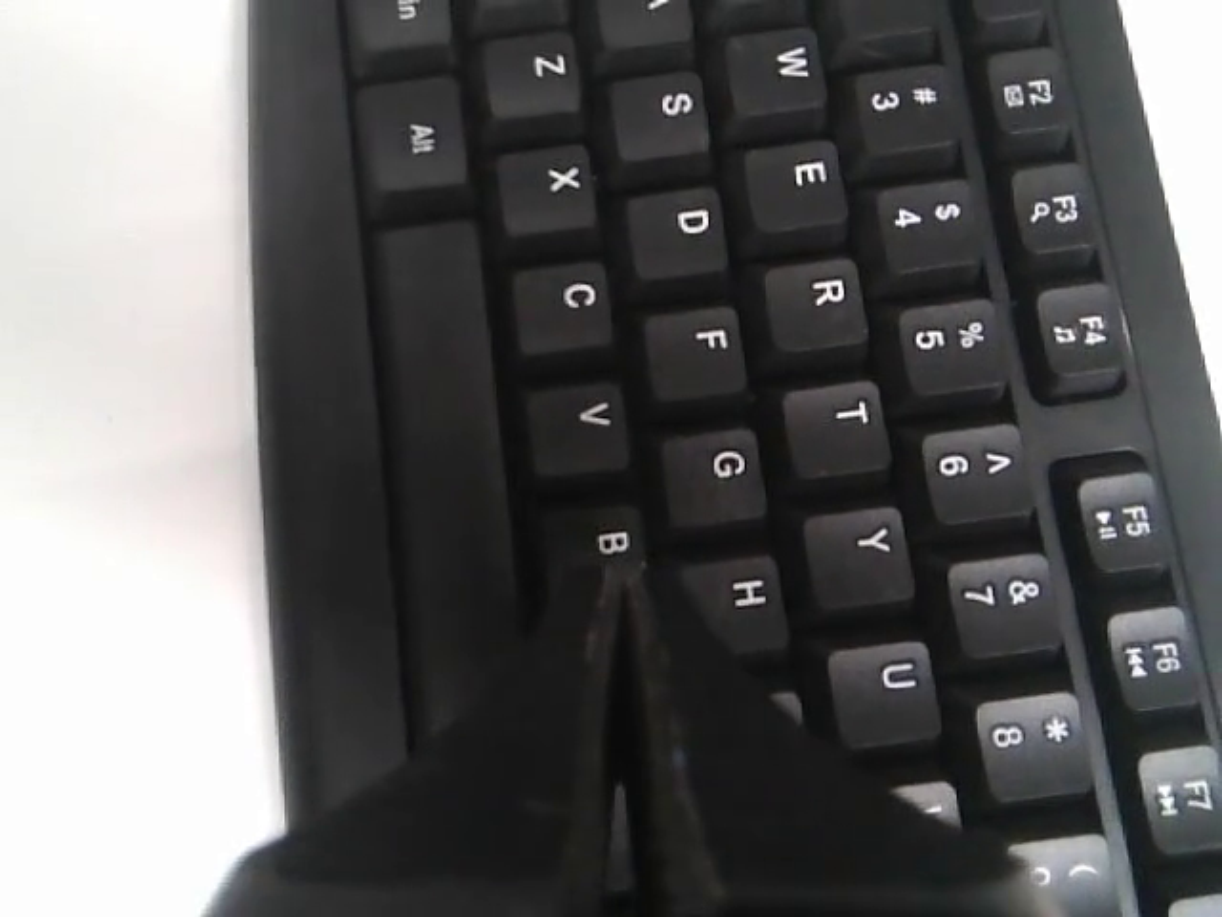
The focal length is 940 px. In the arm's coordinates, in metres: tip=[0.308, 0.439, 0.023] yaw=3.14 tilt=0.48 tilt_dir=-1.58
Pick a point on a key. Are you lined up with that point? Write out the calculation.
Key: at (409, 123)
Where the gripper would land: (619, 670)
Offset right in the picture ≈ -0.033 m
Offset up in the picture ≈ 0.082 m
Picture right, in the arm's axes = (cos(yaw), sin(yaw)) = (cos(3.14), sin(3.14)) = (-1.000, 0.002)
Picture up, in the arm's axes = (-sin(yaw), cos(yaw)) = (-0.002, -1.000)
Move = offset right * picture right + offset up * picture up = -0.033 * (-1.000, 0.002) + 0.082 * (-0.002, -1.000) = (0.033, -0.082) m
Target = tip + move = (0.308, 0.439) + (0.033, -0.082) = (0.341, 0.357) m
Length of the move = sqrt(0.033^2 + (-0.082)^2) = 0.088 m
Lined up (within 0.02 m)? 0.088 >= 0.02, so no
